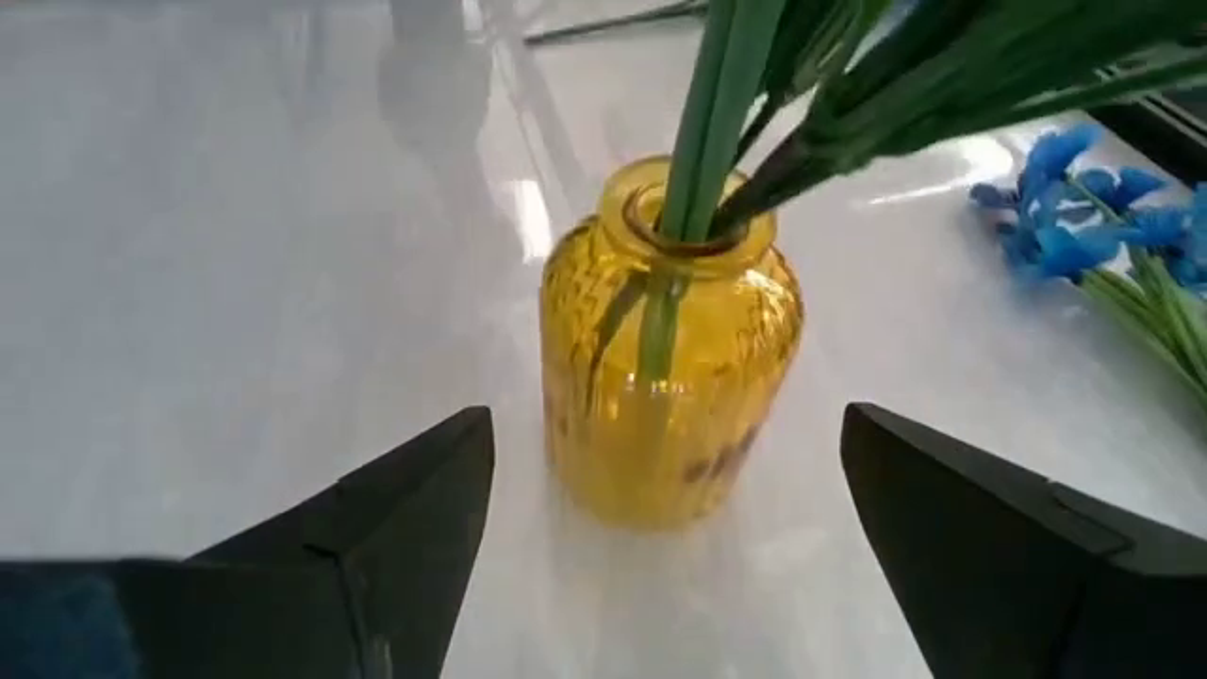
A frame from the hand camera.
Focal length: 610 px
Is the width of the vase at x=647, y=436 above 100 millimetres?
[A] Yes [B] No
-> B
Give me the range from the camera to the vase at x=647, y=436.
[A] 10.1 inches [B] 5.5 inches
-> B
